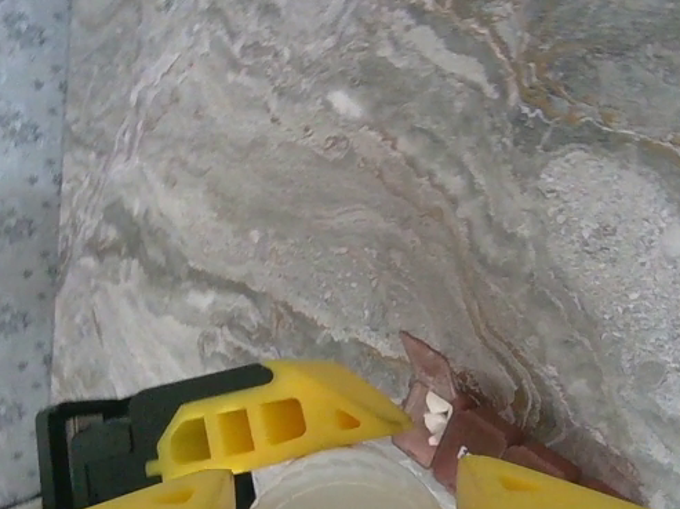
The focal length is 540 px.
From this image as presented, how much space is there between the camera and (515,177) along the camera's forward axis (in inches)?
10.29

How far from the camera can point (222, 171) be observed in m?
0.42

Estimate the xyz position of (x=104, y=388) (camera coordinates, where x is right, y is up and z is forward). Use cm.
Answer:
(-23.9, -13.6, 53.6)

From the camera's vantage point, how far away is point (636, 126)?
0.744ft

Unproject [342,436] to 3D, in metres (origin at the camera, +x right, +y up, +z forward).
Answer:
(0.001, -0.044, 0.128)

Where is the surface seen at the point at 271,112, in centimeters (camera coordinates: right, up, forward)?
(-4.8, 9.9, 38.4)

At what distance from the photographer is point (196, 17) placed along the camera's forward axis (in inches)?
17.84

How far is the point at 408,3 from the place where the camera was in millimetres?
309

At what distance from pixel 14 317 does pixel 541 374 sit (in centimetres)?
63.8

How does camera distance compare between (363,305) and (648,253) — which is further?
(363,305)

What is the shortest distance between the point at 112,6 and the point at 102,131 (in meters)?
0.13

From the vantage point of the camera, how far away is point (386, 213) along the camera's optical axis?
31.1 cm

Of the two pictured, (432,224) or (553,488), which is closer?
(553,488)

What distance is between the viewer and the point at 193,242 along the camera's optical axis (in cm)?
44.1

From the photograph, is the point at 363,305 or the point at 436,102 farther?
the point at 363,305

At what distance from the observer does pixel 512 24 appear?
0.27m

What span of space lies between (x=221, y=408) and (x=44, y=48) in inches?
27.17

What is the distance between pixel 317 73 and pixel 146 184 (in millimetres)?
222

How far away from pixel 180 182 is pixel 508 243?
0.978 ft

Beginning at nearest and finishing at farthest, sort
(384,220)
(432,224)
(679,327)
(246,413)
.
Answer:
(246,413)
(679,327)
(432,224)
(384,220)

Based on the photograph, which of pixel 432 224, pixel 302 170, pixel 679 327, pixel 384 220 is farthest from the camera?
pixel 302 170

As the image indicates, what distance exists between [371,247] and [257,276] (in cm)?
10.5

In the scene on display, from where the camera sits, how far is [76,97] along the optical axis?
2.002 ft
